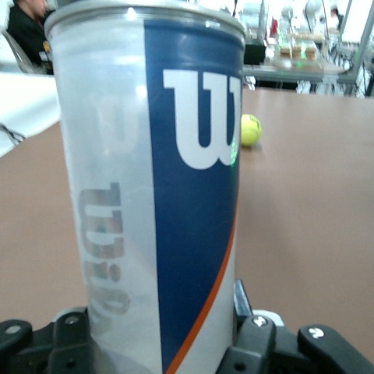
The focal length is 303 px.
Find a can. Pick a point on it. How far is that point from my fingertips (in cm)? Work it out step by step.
Where the fingertips would meet: at (173, 304), depth ~ 16.4 cm
Can: at (152, 195), depth ~ 8.4 cm
Ahead = object depth - fingertip depth = 8.4 - 16.4 = -8.0 cm
Right of the fingertips ~ -0.1 cm
Down from the fingertips ~ -6.1 cm
Distance = sqrt(ahead**2 + right**2 + down**2) = sqrt((-8.0)**2 + (-0.1)**2 + (-6.1)**2) = 10.1 cm
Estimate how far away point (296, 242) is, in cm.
42.0
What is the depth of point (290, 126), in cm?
85.6
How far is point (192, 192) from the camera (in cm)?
8.8
